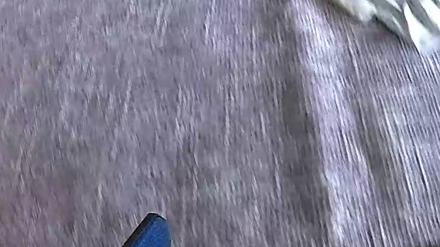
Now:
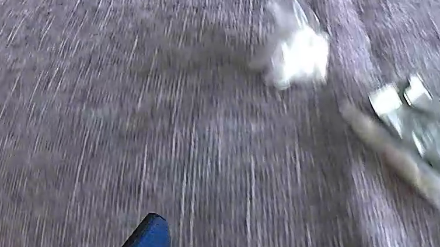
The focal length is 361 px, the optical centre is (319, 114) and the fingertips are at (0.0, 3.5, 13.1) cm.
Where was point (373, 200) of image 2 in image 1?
[306, 10]
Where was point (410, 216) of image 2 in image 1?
[338, 25]
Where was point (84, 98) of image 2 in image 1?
out of view
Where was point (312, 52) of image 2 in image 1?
out of view
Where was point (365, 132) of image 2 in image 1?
out of view
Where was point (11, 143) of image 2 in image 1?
[23, 7]
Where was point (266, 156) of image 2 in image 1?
out of view
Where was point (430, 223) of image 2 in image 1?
[356, 31]
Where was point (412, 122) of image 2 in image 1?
out of view
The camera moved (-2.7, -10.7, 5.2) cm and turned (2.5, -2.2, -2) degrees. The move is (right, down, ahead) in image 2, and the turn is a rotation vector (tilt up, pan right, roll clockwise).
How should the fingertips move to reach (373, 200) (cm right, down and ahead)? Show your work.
Match in image 1: (306, 10)
Lens distortion: small
With the camera's turn undone = (306, 10) rotated by (-2.5, 2.2, 2) degrees = (323, 27)
Shift in y = 27 − 200 = -173 px
Pixels from centre = 27 − 114 = -87 px
Depth = (focal length × move down − pixels from centre × move ahead) / shift = (361 × (-10.7) − (-87) × 5.2) / (-173) = (-3862.7 − (-452.4)) / (-173) = -3410.3 / (-173) = 19.7 cm
Right of the camera ≈ 3.1 cm
Down from the camera ≈ 4.8 cm
From the fingertips = (right, down, depth) − fingertips = (3.1, 4.8, 19.7) − (0.0, 3.5, 13.1) = (3.1, 1.3, 6.6) cm
Between the fingers? no
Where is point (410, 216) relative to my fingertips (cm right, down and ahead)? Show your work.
Match in image 1: (338, 25)
Lens distortion: small
With the camera's turn undone = (338, 25) rotated by (-2.5, 2.2, 2) degrees = (354, 42)
Shift in y = 42 − 216 = -174 px
Pixels from centre = 42 − 114 = -72 px
Depth = (focal length × move down − pixels from centre × move ahead) / shift = (361 × (-10.7) − (-72) × 5.2) / (-174) = (-3862.7 − (-374.4)) / (-174) = -3488.3 / (-174) = 20.0 cm
Right of the camera ≈ 5.4 cm
Down from the camera ≈ 6.0 cm
From the fingertips = (right, down, depth) − fingertips = (5.4, 6.0, 20.0) − (0.0, 3.5, 13.1) = (5.4, 2.5, 6.9) cm
Between the fingers? no
